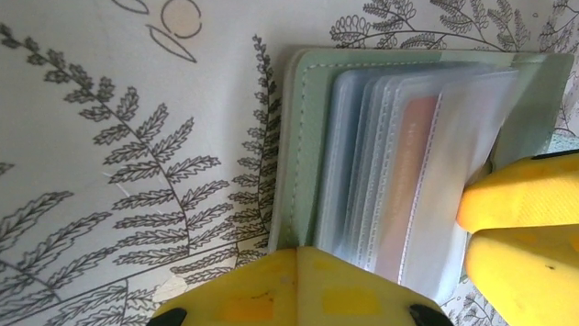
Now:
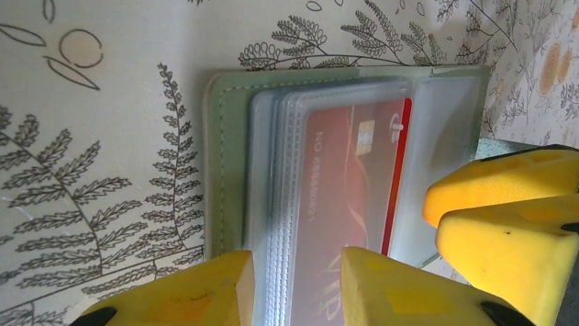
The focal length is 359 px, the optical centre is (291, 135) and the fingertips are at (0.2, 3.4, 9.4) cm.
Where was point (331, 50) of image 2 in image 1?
[419, 26]
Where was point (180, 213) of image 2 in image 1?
[263, 195]
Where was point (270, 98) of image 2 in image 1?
[354, 79]
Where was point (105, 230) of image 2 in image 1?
[194, 209]
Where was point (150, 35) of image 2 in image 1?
[248, 4]
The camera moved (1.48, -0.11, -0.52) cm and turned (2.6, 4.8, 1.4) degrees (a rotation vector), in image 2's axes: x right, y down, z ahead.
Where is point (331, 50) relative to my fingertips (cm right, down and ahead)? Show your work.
In image 1: (419, 26)
Lens distortion: small
With the camera's turn undone = (419, 26) rotated by (-2.6, -4.8, -1.4) degrees = (382, 43)
Parallax in x = 382 - 331 = 51 px
Pixels from centre = 382 - 291 = 91 px
Depth = (focal length · move right - pixels from centre · move ahead) / parallax = (359 · 1.48 - 91 · (-0.52)) / 51 = (531.32 - (-47.32)) / 51 = 578.64 / 51 = 11.3 cm
Right of the camera = (x - centre x) · depth / focal length = (331 - 291) · 11.3 / 359 = 1.3 cm
Down from the camera = (y - centre y) · depth / focal length = (50 - 135) · 11.3 / 359 = -2.7 cm
From the fingertips = (right, down, depth) - fingertips = (1.3, -2.7, 11.3) - (0.2, 3.4, 9.4) = (1.1, -6.1, 1.9) cm
Would the fingertips close on that exact spot? no
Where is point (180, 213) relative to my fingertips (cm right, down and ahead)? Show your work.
In image 1: (263, 195)
Lens distortion: small
With the camera's turn undone = (263, 195) rotated by (-2.6, -4.8, -1.4) degrees = (234, 214)
Parallax in x = 234 - 180 = 54 px
Pixels from centre = 234 - 291 = -57 px
Depth = (focal length · move right - pixels from centre · move ahead) / parallax = (359 · 1.48 - (-57) · (-0.52)) / 54 = (531.32 - 29.64) / 54 = 501.68 / 54 = 9.3 cm
Right of the camera = (x - centre x) · depth / focal length = (180 - 291) · 9.3 / 359 = -2.9 cm
Down from the camera = (y - centre y) · depth / focal length = (213 - 135) · 9.3 / 359 = 2.0 cm
From the fingertips = (right, down, depth) - fingertips = (-2.9, 2.0, 9.3) - (0.2, 3.4, 9.4) = (-3.1, -1.4, -0.1) cm
Would the fingertips close on that exact spot? maybe
